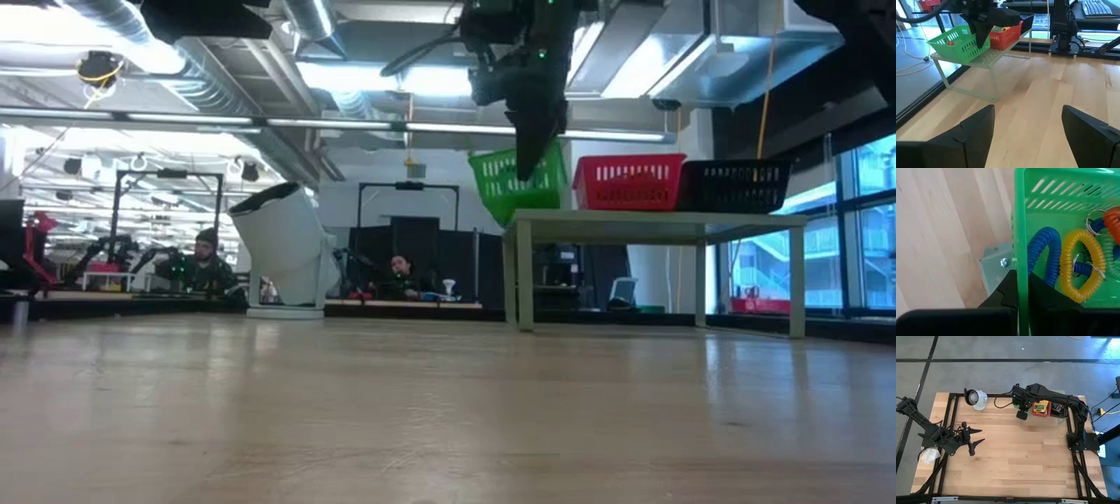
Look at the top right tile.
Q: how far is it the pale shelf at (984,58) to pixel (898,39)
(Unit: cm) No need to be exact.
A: It comes to 477 centimeters.
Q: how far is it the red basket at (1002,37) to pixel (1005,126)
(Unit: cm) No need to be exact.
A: It comes to 24 centimeters.
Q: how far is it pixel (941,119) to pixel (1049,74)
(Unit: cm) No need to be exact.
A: It comes to 39 centimeters.
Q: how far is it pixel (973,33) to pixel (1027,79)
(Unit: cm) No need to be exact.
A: It comes to 26 centimeters.
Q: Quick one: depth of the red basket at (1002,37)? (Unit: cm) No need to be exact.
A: 43 centimeters, roughly.
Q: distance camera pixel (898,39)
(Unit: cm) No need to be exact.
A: About 412 centimeters from the camera.
